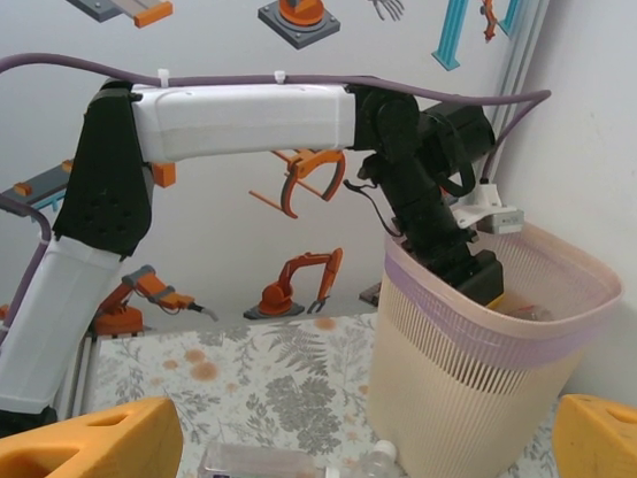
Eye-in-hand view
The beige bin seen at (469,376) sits 0.407m from the gripper's fingertips.
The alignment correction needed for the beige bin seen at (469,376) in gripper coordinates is 0.110m to the right and 0.253m down.
